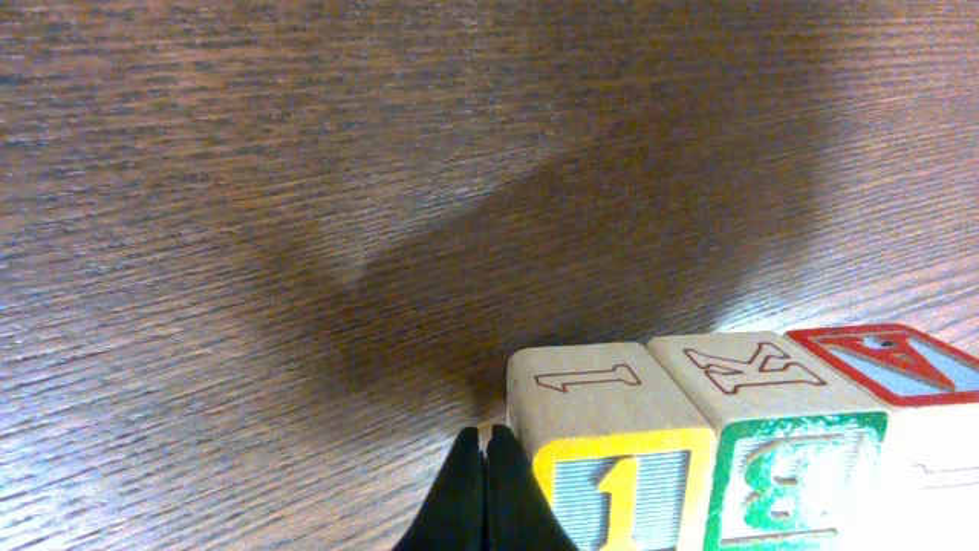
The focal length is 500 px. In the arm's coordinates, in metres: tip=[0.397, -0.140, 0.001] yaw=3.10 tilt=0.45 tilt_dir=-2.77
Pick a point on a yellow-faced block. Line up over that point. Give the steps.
Yellow-faced block: pixel (609, 427)
Spot straight below the gripper: (464, 420)
Gap right in the image ~ 0.013 m
Gap up in the image ~ 0.013 m
Image right, in the arm's axes = (cos(yaw), sin(yaw)) = (cos(3.10), sin(3.10)) = (-0.999, 0.042)
Image up, in the arm's axes = (-sin(yaw), cos(yaw)) = (-0.042, -0.999)
Move = gap right * image right + gap up * image up = 0.013 * (-0.999, 0.042) + 0.013 * (-0.042, -0.999) = (-0.014, -0.012) m
Goal = tip + move = (0.397, -0.140) + (-0.014, -0.012) = (0.383, -0.152) m
Length of the move = sqrt((-0.014)**2 + (-0.012)**2) = 0.018 m
Already lined up (within 0.02 m)? 0.018 < 0.02, so yes
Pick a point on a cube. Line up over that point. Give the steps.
Cube: pixel (800, 427)
Spot straight below the gripper: (464, 420)
Gap right in the image ~ 0.044 m
Gap up in the image ~ 0.013 m
Image right, in the arm's axes = (cos(yaw), sin(yaw)) = (cos(3.10), sin(3.10)) = (-0.999, 0.042)
Image up, in the arm's axes = (-sin(yaw), cos(yaw)) = (-0.042, -0.999)
Move = gap right * image right + gap up * image up = 0.044 * (-0.999, 0.042) + 0.013 * (-0.042, -0.999) = (-0.045, -0.011) m
Goal = tip + move = (0.397, -0.140) + (-0.045, -0.011) = (0.352, -0.151) m
Length of the move = sqrt((-0.045)**2 + (-0.011)**2) = 0.046 m
Already lined up (within 0.02 m)? 0.046 >= 0.02, so no
